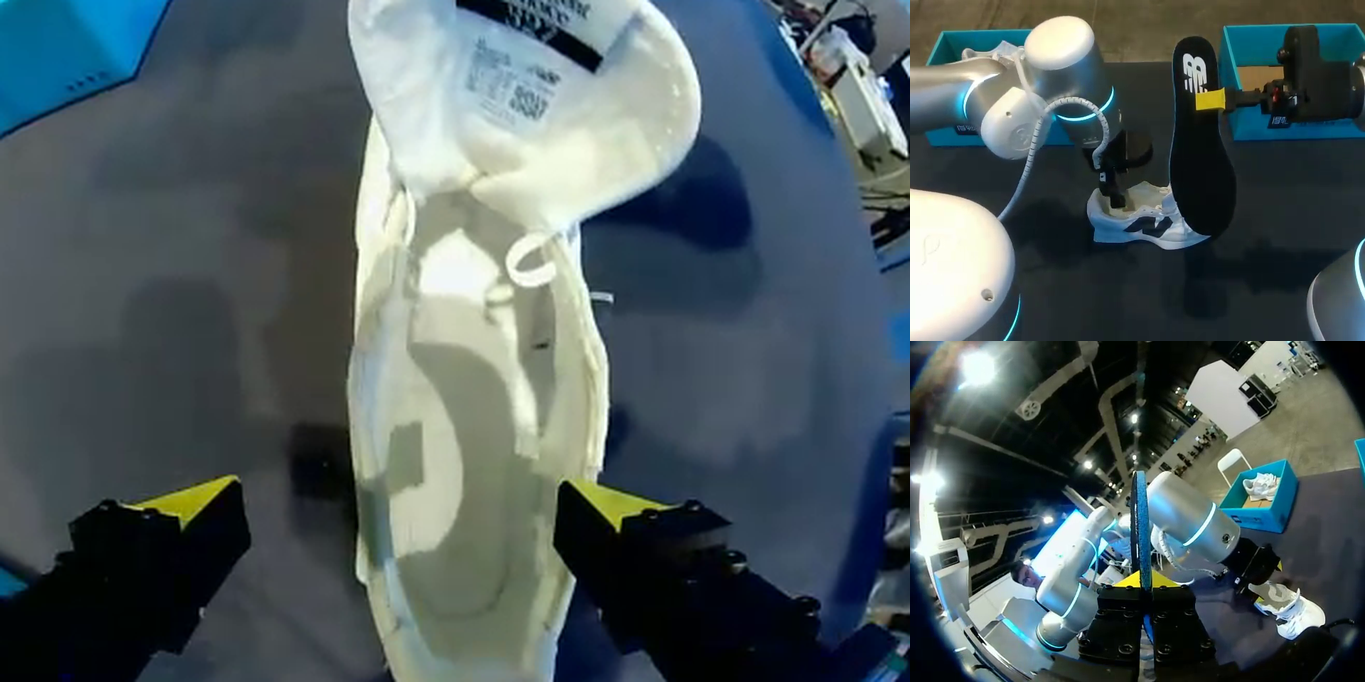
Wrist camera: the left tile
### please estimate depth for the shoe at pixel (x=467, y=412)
Roughly 0.205 m from the viewpoint.

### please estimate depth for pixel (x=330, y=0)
Roughly 0.255 m from the viewpoint.

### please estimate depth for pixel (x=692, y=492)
Roughly 0.215 m from the viewpoint.

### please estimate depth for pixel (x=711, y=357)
Roughly 0.228 m from the viewpoint.

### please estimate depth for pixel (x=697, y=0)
Roughly 0.284 m from the viewpoint.

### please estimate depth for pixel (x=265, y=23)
Roughly 0.249 m from the viewpoint.

